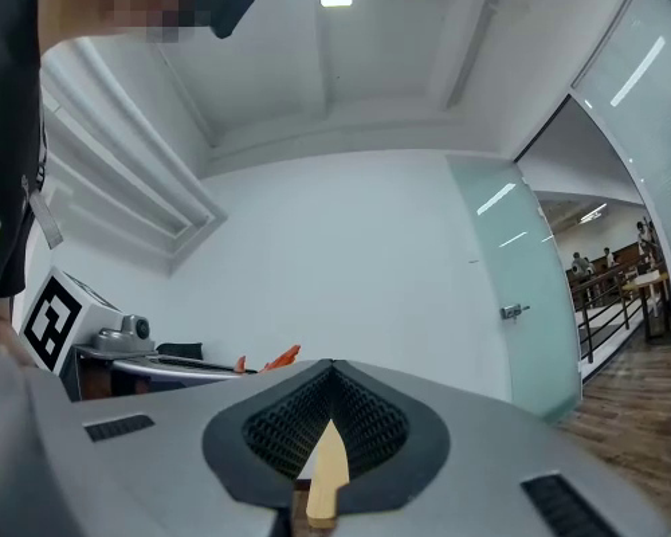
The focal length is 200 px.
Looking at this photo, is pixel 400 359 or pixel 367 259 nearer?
pixel 400 359

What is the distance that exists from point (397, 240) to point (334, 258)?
1.489 feet

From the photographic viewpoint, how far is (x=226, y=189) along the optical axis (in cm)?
154.7

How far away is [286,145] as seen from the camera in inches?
71.93

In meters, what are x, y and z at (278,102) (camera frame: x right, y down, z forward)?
(-0.604, -1.737, 1.734)

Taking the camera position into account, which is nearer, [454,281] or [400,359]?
[400,359]

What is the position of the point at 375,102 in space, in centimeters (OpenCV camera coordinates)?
(44.9, -190.8, 192.0)

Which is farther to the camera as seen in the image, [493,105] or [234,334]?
[493,105]

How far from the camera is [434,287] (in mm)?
1261

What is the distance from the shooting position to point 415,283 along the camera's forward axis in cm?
127.3

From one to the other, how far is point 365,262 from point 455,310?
2.257ft

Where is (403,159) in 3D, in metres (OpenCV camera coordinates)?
(0.578, -0.937, 1.559)

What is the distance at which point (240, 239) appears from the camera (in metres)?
1.409

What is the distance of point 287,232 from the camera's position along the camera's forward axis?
55.30 inches

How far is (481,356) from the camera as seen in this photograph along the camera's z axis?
1.116 m

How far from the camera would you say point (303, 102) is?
1.704 m

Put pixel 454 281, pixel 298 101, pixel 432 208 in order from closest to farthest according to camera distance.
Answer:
pixel 454 281 < pixel 432 208 < pixel 298 101

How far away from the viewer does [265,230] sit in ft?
4.658

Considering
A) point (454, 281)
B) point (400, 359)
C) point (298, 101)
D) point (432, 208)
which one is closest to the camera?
point (400, 359)

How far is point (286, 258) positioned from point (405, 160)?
1280mm

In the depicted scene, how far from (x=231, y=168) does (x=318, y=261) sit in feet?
4.613

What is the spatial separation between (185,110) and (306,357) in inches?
96.05

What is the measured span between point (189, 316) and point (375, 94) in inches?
110.80
